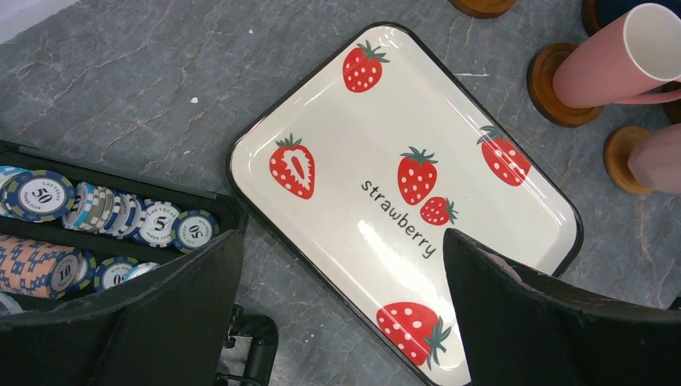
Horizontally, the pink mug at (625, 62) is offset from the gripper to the right.
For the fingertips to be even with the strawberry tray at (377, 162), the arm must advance 19 cm.
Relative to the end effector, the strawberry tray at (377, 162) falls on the right.
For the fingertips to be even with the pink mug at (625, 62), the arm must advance 23 cm.
